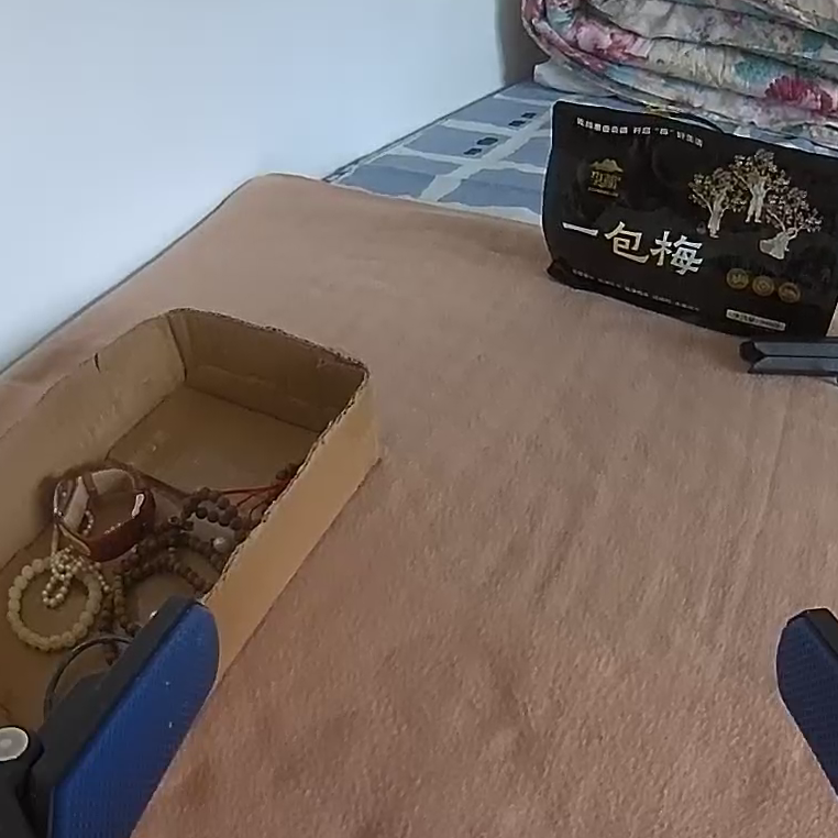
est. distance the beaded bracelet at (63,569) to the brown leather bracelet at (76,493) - 1.9 inches
